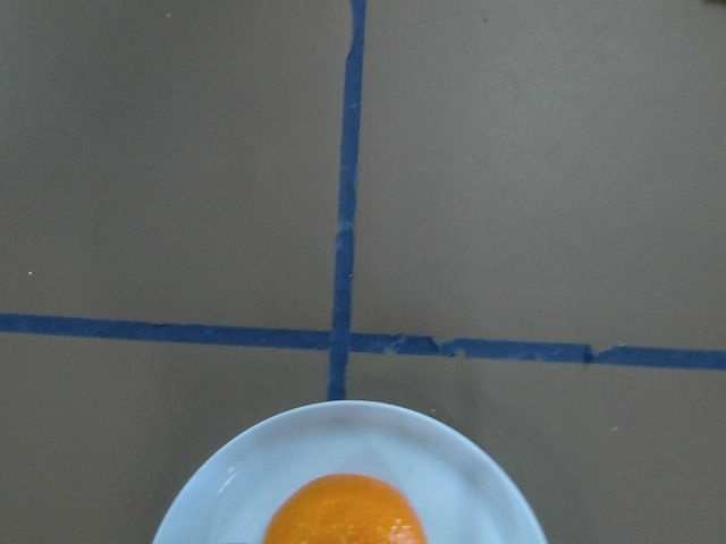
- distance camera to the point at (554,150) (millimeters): 286
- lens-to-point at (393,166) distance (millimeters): 287
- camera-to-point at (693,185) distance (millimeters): 279
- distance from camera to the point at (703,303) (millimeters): 268
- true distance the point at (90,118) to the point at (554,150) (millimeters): 261
